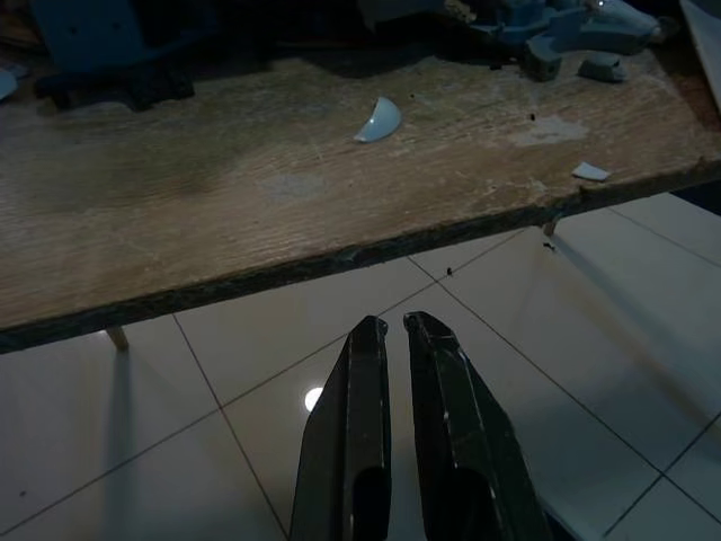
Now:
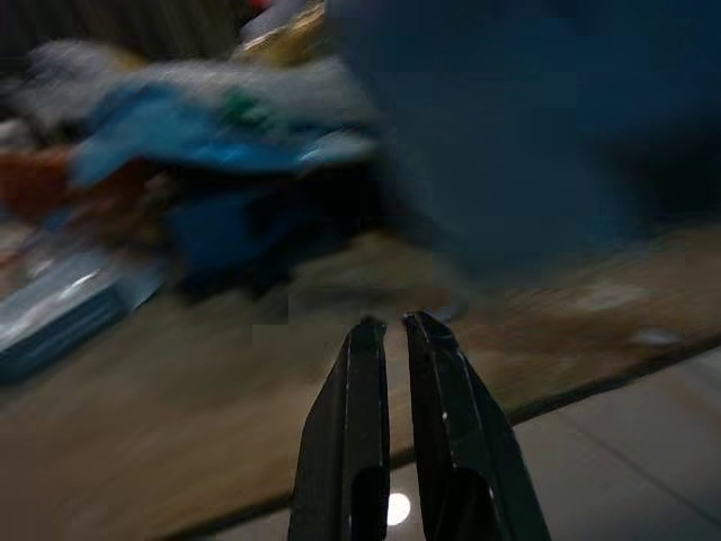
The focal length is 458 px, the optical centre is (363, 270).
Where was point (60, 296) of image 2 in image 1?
out of view
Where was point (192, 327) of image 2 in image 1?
[52, 134]
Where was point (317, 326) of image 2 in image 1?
[208, 141]
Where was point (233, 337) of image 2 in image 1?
[103, 147]
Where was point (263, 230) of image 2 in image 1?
[154, 32]
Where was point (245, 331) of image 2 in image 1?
[119, 142]
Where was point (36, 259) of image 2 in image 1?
out of view
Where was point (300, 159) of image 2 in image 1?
out of view
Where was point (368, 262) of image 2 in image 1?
[283, 84]
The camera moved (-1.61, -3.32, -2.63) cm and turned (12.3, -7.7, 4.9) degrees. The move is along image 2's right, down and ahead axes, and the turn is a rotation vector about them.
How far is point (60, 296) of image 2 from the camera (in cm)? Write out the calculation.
In image 1: out of view, so can't triangulate
Depth ≈ 25.4 cm
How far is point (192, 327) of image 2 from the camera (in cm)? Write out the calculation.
In image 1: (52, 134)
Lens distortion: small
With the camera's turn undone = (52, 134) rotated by (-12.3, 7.7, -4.9) degrees = (138, 264)
Parallax in y = 264 − 327 = -63 px
Pixels from centre = 264 − 270 = -6 px
Depth = (focal length × move down − pixels from centre × move ahead) ÷ parallax = (458 × (-3.32) − (-6) × (-2.63)) ÷ (-63) = (-1520.56 − 15.78) ÷ (-63) = -1536.34 ÷ (-63) = 24.4 cm
